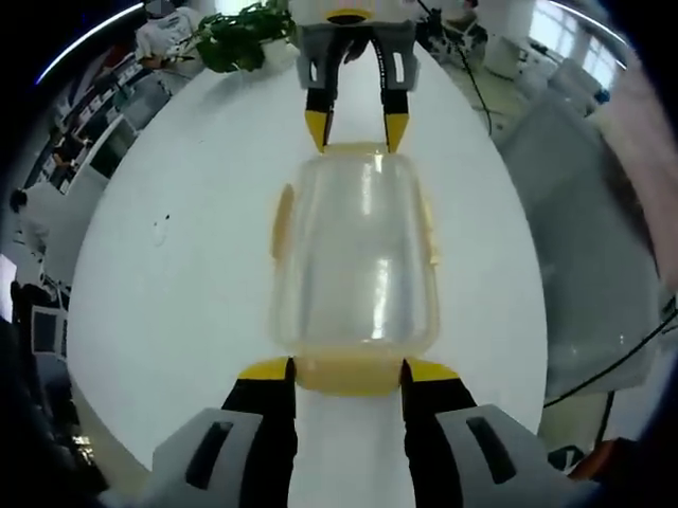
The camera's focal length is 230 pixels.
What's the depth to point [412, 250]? Relative to the camera, point [412, 250] sits at a depth of 0.184 meters.
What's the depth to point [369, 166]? Relative to the camera, point [369, 166] sits at a depth of 0.207 meters.
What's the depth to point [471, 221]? Relative to the camera, point [471, 221] sits at a depth of 0.251 meters.
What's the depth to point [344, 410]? Relative to the camera, point [344, 410] sits at a depth of 0.183 meters.
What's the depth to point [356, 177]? Relative to the camera, point [356, 177] sits at a depth of 0.205 meters.
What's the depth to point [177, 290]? Relative to the camera, point [177, 290] sits at a depth of 0.248 meters.
